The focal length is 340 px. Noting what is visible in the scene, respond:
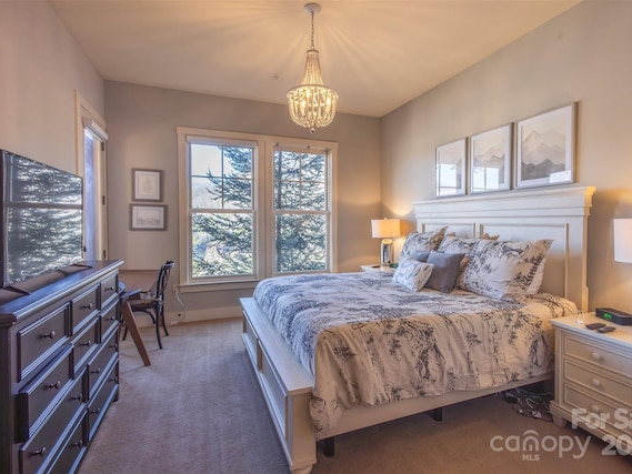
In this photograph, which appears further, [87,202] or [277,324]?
[87,202]

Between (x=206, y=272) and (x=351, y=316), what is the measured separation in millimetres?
3011

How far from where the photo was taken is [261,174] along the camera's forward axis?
15.1 ft

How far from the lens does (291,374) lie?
179cm

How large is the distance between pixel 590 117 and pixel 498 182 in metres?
0.88

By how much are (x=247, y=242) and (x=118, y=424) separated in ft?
8.90

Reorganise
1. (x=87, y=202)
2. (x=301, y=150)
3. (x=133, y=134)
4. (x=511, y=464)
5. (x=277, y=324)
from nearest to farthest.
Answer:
(x=511, y=464), (x=277, y=324), (x=87, y=202), (x=133, y=134), (x=301, y=150)

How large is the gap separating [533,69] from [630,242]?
1782 mm

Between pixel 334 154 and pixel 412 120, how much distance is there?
1.18m

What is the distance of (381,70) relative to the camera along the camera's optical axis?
3608 mm

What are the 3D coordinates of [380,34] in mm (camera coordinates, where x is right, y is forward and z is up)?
(563, 2921, 1756)

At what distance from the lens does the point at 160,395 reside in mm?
2533

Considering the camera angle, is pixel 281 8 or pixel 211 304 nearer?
pixel 281 8

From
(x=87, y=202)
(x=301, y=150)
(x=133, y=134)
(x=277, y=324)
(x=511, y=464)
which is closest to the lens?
(x=511, y=464)

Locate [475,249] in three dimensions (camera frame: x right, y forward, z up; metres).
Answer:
(1.33, 2.76, -0.10)

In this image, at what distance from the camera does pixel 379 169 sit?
522cm

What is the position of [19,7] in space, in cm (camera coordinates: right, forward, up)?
(-180, 215, 140)

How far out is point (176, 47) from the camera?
3213 mm

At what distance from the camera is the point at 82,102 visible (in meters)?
3.18

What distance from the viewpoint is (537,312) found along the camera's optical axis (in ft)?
7.18

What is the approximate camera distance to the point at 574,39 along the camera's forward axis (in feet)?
8.12

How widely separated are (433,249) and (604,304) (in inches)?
53.4
